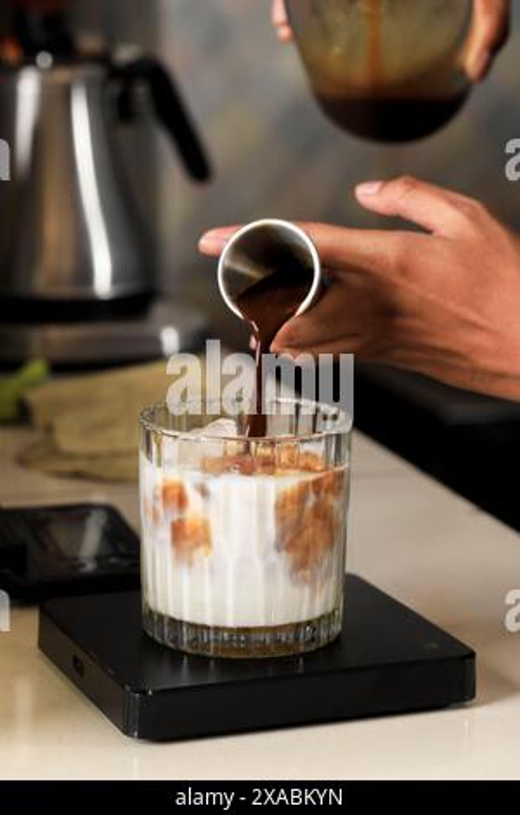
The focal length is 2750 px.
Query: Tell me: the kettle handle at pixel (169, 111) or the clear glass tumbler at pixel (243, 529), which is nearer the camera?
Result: the clear glass tumbler
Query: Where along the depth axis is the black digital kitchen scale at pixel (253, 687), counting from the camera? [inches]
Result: roughly 40.8 in
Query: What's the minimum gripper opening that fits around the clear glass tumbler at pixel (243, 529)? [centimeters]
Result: roughly 7.8 cm
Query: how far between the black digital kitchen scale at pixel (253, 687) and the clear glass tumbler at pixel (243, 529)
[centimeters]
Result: roughly 6.1 cm
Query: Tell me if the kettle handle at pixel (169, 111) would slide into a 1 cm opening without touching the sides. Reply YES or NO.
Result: NO
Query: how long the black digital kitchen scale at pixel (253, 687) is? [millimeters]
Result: roughly 165 mm
